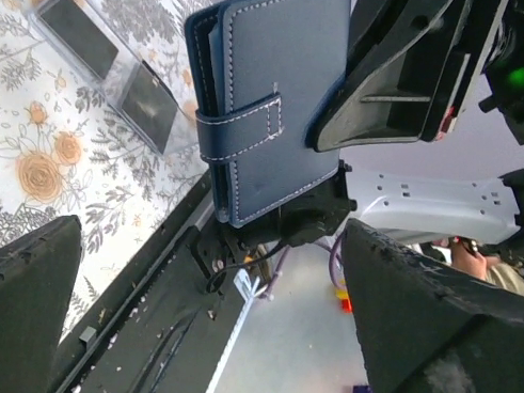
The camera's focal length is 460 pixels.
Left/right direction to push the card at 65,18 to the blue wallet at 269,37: right.
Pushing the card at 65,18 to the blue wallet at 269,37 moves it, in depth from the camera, closer
